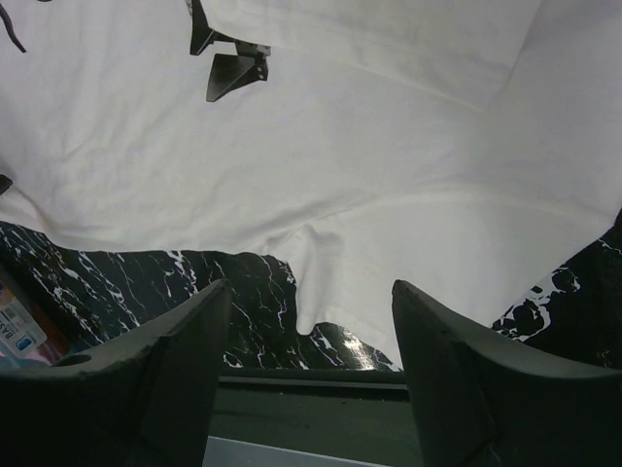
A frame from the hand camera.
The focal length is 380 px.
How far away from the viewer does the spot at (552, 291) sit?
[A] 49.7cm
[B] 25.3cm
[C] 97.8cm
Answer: B
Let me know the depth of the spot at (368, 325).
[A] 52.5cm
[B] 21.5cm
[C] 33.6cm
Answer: C
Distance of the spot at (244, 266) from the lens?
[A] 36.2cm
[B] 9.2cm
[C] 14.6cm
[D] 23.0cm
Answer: A
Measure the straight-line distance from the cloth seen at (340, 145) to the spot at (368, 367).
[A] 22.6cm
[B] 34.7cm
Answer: A
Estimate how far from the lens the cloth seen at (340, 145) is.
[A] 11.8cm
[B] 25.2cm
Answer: B
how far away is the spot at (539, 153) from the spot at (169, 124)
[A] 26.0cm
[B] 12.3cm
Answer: A
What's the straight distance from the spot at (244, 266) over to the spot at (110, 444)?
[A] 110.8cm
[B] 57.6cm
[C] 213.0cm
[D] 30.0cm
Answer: D
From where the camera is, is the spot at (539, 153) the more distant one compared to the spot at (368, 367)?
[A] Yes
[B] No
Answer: B
